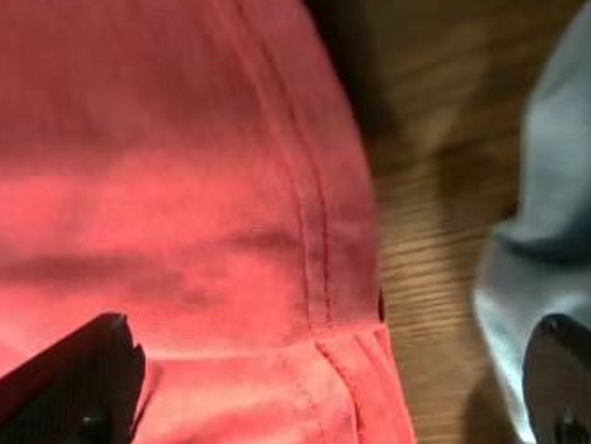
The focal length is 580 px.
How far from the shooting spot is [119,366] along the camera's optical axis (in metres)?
0.096

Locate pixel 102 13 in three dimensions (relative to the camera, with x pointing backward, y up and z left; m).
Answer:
(-0.141, 0.051, 0.047)

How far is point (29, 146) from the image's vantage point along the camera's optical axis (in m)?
0.163

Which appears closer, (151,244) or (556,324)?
(556,324)

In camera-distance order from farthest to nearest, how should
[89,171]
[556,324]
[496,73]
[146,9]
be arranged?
[89,171]
[146,9]
[496,73]
[556,324]

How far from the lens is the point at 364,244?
0.451 feet

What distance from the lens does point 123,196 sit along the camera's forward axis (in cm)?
15.5

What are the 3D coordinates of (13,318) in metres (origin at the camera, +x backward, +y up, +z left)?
(-0.185, -0.030, 0.088)

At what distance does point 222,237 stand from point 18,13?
7.8 cm

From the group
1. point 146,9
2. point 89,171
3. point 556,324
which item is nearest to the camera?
point 556,324

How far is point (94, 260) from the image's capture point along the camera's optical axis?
166 mm

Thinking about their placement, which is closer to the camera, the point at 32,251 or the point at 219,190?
the point at 219,190

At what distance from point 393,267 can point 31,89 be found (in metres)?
0.106

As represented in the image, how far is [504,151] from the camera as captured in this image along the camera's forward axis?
118 millimetres

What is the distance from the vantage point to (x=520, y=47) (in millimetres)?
109

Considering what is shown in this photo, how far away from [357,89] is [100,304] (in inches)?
3.85

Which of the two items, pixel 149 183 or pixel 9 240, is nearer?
pixel 149 183

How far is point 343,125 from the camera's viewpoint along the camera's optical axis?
12.6 centimetres

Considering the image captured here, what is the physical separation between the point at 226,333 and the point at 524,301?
78 mm

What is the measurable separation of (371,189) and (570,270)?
0.046m

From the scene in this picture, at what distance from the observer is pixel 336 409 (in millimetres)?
161

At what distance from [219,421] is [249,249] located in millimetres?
62

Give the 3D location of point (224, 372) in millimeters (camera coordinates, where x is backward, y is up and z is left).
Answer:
(-169, -43, 20)
